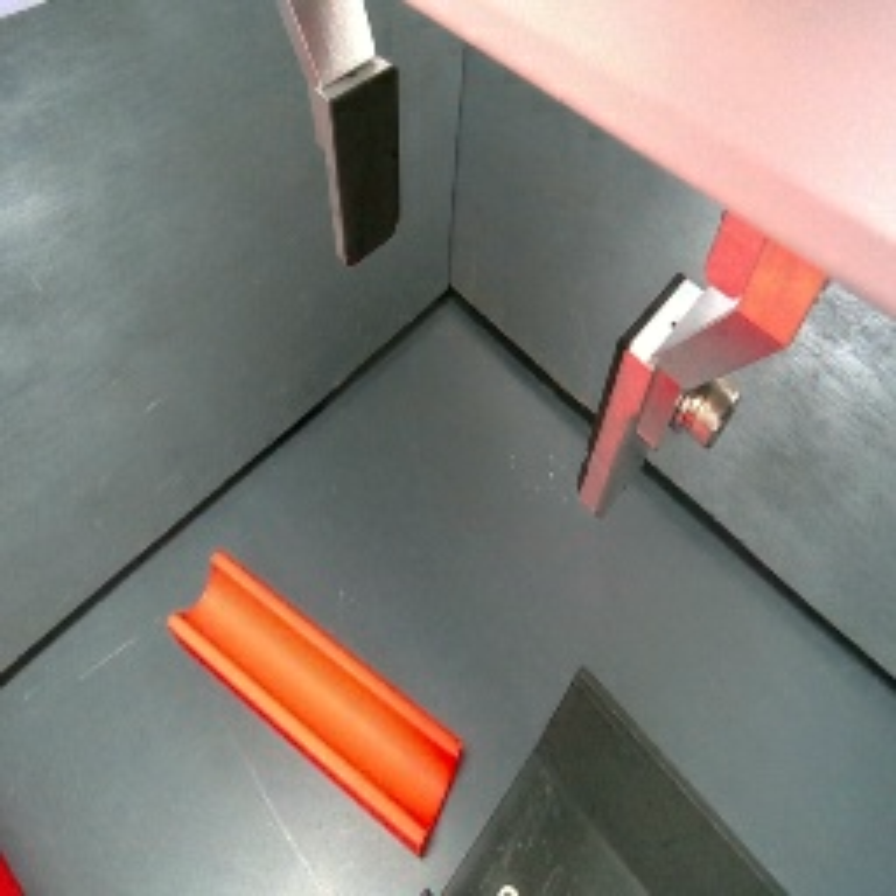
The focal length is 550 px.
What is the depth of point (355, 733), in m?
0.26
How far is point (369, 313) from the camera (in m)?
0.38
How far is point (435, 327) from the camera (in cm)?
40.1
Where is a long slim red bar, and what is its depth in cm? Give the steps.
Position in the image: (390, 754)
Opposite edges: (209, 593), (444, 802)
Span in pixels = √((444 - 209)² + (802 - 593)²) = 314 px
Real span ≈ 14.5 cm
Depth = focal length · real span / span in pixels = 550 · 14.5 / 314 = 25.4 cm
